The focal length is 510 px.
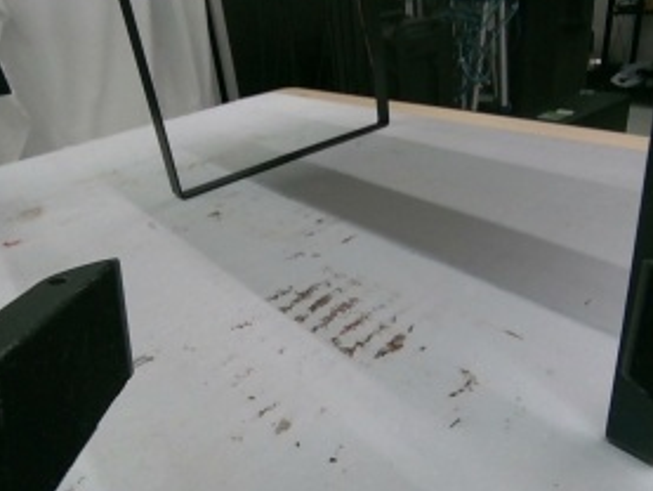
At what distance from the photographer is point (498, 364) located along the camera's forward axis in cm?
18.8

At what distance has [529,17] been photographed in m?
2.138

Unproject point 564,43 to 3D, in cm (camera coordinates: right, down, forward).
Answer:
(101.3, -85.6, 215.9)

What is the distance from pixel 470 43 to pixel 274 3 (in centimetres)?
84.1

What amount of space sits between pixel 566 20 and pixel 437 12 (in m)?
0.556

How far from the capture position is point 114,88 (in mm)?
1751

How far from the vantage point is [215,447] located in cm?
17.0

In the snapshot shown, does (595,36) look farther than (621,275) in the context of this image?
Yes

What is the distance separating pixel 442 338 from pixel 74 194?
33.2cm

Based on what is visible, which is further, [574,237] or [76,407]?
[574,237]

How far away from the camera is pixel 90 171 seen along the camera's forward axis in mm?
467

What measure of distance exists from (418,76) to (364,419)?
6.614 feet

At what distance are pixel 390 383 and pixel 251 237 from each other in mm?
149

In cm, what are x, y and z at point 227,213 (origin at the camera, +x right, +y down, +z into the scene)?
(-6.6, -2.1, 34.2)

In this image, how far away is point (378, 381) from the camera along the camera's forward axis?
0.188m

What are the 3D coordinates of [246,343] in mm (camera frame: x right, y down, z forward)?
(-34, 41, 217)

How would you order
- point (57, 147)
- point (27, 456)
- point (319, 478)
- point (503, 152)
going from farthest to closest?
point (57, 147) > point (503, 152) > point (319, 478) > point (27, 456)

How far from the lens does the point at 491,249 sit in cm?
26.1

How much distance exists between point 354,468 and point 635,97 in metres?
3.145

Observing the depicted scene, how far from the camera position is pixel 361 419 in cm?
17.3

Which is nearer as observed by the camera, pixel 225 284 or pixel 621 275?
pixel 621 275

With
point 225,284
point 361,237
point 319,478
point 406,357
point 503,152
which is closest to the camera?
point 319,478

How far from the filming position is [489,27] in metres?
2.160
